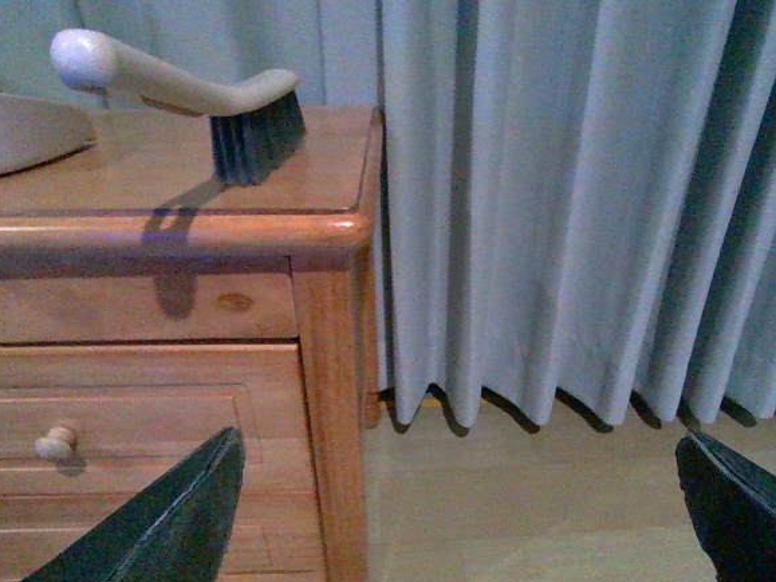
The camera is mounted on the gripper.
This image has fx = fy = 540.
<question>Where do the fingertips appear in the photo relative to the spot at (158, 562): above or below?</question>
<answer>In the photo, the fingertips are above the spot at (158, 562).</answer>
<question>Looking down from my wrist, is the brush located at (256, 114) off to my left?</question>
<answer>Yep</answer>
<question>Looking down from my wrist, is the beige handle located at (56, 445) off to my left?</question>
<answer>Yep</answer>
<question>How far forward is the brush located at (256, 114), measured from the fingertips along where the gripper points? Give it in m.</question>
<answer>Roughly 0.361 m ahead of the tips.</answer>
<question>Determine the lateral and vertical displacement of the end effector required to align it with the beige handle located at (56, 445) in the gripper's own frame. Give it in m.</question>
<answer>The alignment correction needed for the beige handle located at (56, 445) in the tool frame is 0.282 m left and 0.211 m down.</answer>
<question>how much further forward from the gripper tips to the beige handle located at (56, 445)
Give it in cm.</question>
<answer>The beige handle located at (56, 445) is 22.9 cm ahead.</answer>
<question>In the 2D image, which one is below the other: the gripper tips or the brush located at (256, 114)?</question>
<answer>In the 2D image, the gripper tips are below the brush located at (256, 114).</answer>
